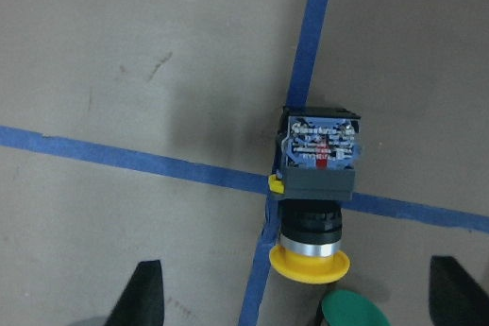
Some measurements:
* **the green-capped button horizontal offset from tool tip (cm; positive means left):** -3.4
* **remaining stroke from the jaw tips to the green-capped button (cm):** 5.2
